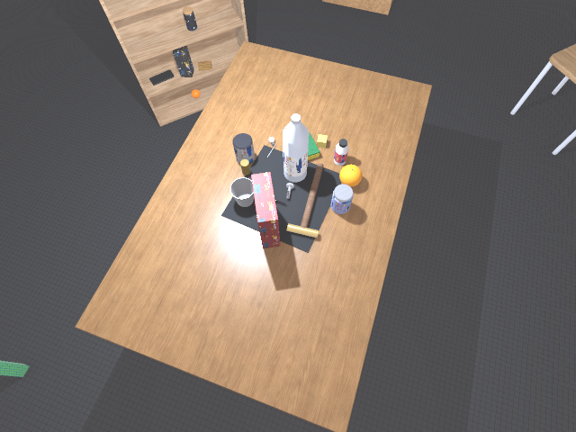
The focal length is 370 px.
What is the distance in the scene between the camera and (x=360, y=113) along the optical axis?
5.114 feet

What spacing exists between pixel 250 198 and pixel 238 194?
0.289 ft

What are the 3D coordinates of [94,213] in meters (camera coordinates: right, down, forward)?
(-1.165, -0.014, 2.234)

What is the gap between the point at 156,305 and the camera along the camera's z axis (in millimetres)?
1210

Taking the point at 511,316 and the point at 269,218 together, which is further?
the point at 511,316

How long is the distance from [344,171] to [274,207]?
362mm

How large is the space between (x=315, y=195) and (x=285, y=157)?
0.182 metres

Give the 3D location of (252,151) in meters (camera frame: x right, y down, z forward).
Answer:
(-0.135, -0.244, 1.403)

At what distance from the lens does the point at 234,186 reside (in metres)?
1.331

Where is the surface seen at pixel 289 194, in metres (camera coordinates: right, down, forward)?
(0.005, -0.078, 1.366)

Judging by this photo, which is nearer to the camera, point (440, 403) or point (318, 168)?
point (318, 168)

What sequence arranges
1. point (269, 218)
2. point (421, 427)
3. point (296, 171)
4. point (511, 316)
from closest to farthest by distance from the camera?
point (269, 218) → point (296, 171) → point (421, 427) → point (511, 316)

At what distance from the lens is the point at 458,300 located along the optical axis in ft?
6.475

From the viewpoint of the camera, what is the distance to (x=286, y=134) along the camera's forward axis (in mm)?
1197

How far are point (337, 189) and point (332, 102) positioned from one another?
20.05 inches

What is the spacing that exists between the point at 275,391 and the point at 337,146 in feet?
2.799

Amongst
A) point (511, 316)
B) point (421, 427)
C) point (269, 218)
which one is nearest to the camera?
point (269, 218)

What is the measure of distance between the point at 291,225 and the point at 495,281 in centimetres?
136.8

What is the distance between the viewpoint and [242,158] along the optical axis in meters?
1.409

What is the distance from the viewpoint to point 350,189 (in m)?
1.272

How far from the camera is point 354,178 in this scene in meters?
1.336

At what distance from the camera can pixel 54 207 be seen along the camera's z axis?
2257mm

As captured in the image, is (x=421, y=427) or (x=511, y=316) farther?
(x=511, y=316)
